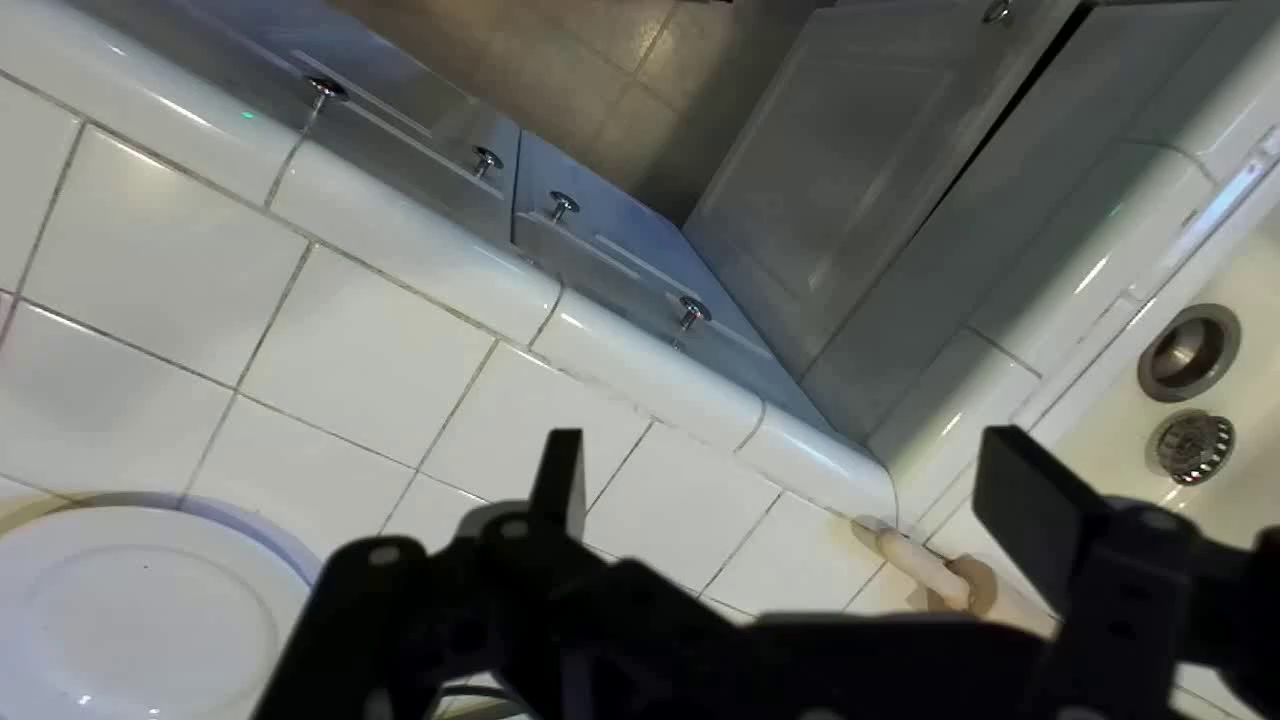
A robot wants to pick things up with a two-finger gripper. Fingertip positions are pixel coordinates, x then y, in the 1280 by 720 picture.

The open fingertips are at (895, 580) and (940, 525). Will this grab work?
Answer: Yes

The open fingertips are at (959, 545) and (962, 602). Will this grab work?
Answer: Yes

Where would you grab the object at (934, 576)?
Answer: [[905, 582], [1017, 567]]

